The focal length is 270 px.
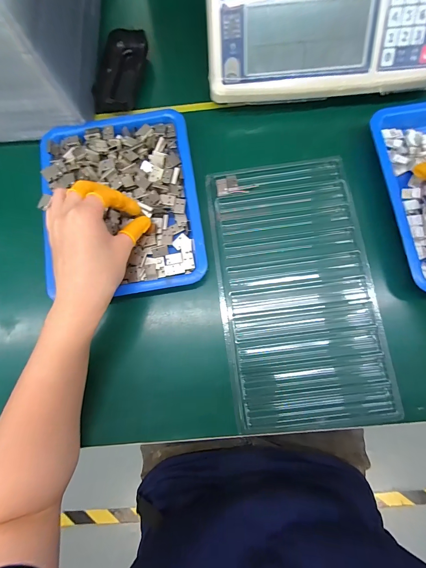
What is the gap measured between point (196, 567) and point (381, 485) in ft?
4.17

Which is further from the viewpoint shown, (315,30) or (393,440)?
(393,440)

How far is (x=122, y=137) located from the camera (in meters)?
0.33

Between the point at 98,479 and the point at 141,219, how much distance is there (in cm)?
130.8

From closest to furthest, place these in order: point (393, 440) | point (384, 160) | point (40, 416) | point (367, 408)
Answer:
point (40, 416), point (367, 408), point (384, 160), point (393, 440)

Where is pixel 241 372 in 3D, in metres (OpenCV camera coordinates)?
(0.030, 0.092, 0.284)

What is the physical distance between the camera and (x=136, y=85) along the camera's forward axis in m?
0.35

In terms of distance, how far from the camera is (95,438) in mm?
285

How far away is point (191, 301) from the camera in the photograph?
31.1cm

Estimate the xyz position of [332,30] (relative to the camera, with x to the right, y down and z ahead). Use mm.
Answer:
(127, -270, 290)

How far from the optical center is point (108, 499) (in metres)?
1.13

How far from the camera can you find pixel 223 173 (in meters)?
0.33

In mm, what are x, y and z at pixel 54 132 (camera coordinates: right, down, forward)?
(-187, -178, 321)

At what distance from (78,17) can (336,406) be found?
0.52 meters

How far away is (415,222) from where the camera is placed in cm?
30.1

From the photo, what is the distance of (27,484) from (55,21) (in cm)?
44.6

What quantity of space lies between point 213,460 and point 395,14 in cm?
58.1

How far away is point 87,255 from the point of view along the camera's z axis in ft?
0.76

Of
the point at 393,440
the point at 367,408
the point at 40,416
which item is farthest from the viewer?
the point at 393,440

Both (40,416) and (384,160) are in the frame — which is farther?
(384,160)

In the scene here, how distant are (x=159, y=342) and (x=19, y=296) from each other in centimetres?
17.6

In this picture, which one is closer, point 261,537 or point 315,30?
point 261,537

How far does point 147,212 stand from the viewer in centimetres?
31.5
